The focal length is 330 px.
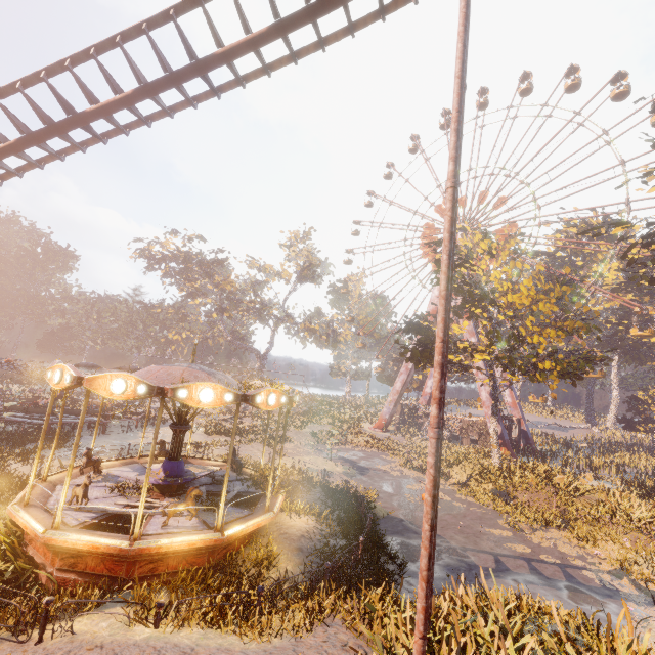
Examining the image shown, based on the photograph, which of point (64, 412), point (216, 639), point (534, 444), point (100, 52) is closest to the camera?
point (216, 639)

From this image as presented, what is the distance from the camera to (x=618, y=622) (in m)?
5.79

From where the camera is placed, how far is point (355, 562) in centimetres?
991

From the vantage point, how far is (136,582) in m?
7.51

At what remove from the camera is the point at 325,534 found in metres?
10.2

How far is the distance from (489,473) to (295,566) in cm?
1880

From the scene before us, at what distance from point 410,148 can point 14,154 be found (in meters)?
54.3

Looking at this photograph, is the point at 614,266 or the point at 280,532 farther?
the point at 614,266

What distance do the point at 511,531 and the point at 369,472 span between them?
9.58 metres

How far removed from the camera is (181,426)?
11.3 m

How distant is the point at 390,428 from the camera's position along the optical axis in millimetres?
44188

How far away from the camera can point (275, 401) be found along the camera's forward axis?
990 cm

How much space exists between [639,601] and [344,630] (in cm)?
1144

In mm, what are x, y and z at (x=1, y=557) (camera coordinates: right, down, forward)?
(-8157, 5750, 8195)

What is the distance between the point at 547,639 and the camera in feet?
19.7

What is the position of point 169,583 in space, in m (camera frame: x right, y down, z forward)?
(-3.90, 6.32, 8.07)

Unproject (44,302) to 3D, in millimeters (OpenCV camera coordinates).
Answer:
(-58486, -5182, 67688)

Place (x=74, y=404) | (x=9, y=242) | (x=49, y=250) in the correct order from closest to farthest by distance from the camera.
(x=74, y=404) < (x=49, y=250) < (x=9, y=242)

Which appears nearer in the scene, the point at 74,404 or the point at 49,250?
the point at 74,404

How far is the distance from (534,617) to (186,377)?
425 inches

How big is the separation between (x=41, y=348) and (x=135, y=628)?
70238 mm

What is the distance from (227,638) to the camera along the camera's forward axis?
20.8 feet
